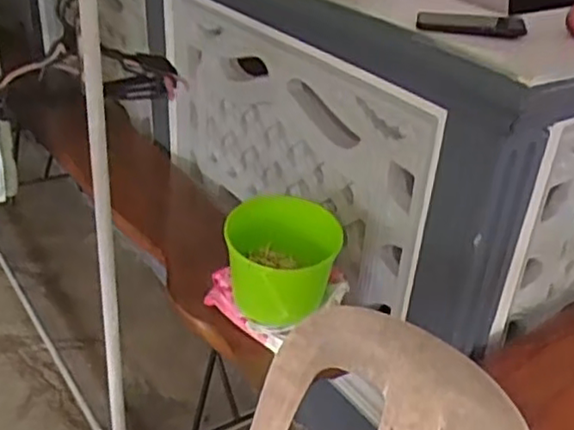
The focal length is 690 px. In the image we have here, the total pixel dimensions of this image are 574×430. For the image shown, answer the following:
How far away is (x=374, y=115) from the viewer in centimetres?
121.6

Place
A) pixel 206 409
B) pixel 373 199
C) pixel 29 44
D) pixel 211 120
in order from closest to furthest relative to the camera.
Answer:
pixel 373 199
pixel 206 409
pixel 211 120
pixel 29 44

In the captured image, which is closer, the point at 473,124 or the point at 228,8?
the point at 473,124

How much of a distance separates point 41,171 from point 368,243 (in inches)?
59.27

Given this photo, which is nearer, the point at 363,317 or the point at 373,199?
the point at 363,317

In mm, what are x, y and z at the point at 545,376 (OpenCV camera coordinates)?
(433, 271, 1144)

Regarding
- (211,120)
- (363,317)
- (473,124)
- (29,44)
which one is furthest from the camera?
(29,44)

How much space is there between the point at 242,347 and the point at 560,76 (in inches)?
27.30

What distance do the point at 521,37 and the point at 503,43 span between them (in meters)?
0.03

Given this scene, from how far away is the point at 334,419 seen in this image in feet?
4.93

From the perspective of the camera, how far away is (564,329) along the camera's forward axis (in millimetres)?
1219

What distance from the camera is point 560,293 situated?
137.2 centimetres

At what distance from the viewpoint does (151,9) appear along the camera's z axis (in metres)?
1.95

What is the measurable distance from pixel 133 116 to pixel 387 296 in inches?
43.14

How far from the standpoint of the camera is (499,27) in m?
0.93

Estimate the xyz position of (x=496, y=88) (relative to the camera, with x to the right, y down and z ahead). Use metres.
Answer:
(0.289, -0.174, 0.964)

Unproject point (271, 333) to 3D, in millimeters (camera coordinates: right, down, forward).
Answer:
(-28, 217, 1247)

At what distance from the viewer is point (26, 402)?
163.5 centimetres

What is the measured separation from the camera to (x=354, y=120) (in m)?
1.29

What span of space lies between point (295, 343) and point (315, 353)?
0.03 meters

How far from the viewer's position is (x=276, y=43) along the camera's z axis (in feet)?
4.77

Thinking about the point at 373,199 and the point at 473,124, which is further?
the point at 373,199

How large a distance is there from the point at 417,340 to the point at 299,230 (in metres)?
0.52
